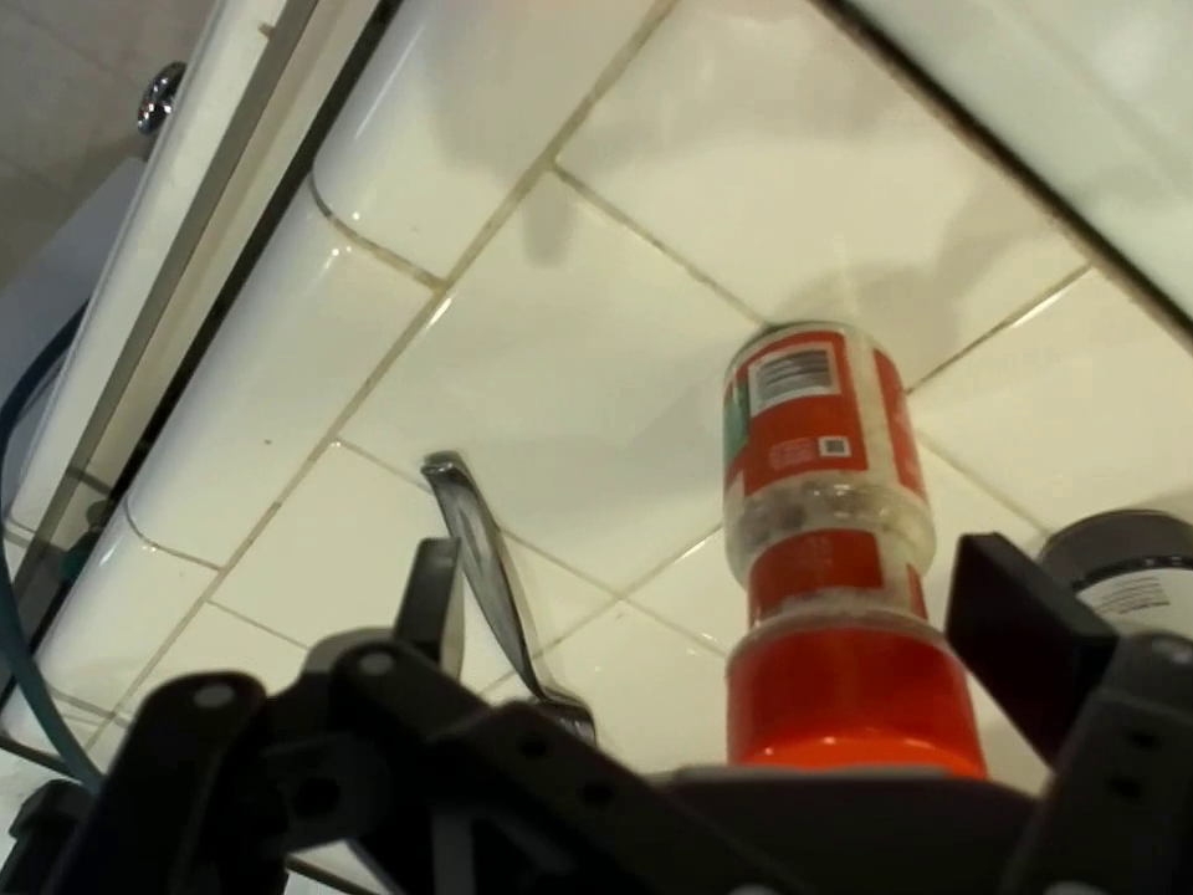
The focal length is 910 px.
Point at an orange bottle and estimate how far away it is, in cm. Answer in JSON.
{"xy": [823, 423], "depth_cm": 20.2}
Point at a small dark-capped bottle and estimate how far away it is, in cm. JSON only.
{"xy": [1158, 578], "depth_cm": 23.5}
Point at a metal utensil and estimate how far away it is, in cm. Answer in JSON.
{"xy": [486, 559], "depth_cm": 30.9}
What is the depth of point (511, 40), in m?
0.195
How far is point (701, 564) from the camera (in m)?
0.308
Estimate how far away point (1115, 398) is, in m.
0.241
